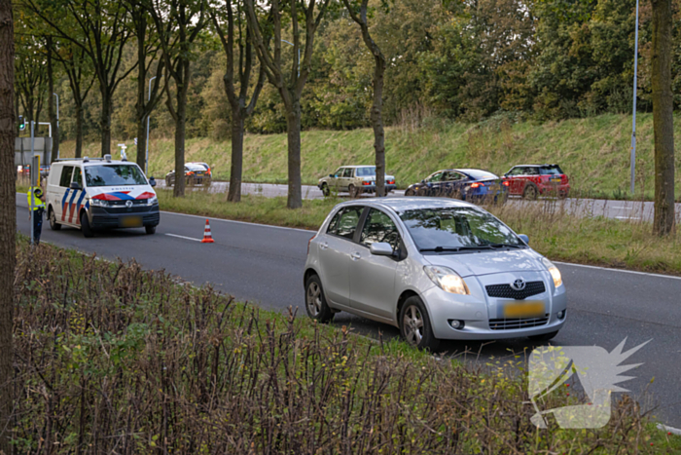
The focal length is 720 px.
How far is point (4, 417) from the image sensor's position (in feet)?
12.8

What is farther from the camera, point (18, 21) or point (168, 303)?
point (18, 21)

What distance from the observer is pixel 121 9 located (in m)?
30.9

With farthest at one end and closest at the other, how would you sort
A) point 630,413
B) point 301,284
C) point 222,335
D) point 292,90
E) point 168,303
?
point 292,90 → point 301,284 → point 168,303 → point 222,335 → point 630,413

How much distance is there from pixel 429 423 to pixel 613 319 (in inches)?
233

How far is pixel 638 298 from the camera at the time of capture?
9.92 m

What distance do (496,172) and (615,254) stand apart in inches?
1103

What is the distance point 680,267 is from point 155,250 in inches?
411

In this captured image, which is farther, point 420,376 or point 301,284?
point 301,284

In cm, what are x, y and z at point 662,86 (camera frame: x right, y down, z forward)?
(632, -277, 1416)

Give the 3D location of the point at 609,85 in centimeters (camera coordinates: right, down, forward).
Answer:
(1553, -820, 4159)

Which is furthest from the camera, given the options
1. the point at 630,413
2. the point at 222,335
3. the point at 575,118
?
the point at 575,118

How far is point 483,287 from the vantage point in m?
6.91

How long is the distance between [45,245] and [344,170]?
2980 cm

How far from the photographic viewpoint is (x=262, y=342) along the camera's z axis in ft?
16.1

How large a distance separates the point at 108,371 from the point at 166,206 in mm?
24683

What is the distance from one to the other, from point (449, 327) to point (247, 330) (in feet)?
8.11

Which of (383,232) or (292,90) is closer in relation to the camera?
(383,232)

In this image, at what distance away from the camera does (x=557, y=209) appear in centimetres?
1675

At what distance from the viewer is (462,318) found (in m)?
6.80

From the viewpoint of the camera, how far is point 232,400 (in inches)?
152

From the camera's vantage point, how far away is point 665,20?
13.9 m

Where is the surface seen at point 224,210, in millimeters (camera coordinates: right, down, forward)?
(-3984, -567, 24688)
